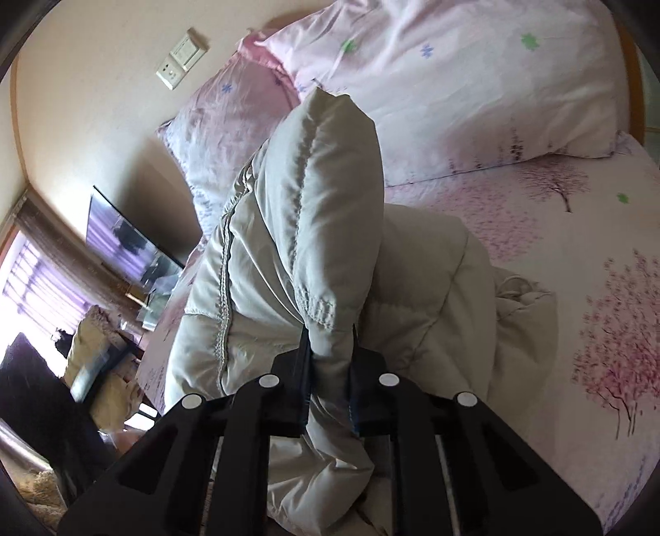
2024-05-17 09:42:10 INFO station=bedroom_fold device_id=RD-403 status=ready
Q1. Can you tell how far pixel (132,148) is from the camera? In millimeters, please. Roughly is fine.
A1. 636mm.

Q2. how far is it the pink pillows at (454,91) to the large pale grey-white quilted jacket at (433,280)
In millimeters, please. Roughly is fine.
A2. 259mm.

Q3. Is the large pale grey-white quilted jacket at (433,280) in front of the pink pillows at (454,91), as seen from the camera? Write 1 for yes and 0 for no.
A3. 1

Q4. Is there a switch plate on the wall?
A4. Yes, there is a white switch plate on the wall above the pillows.

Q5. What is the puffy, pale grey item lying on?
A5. On the bed.

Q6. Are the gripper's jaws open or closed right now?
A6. The gripper is partly open, with fabric bunched up between its two black fingers.

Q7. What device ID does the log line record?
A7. The log line records the device ID RD-403.

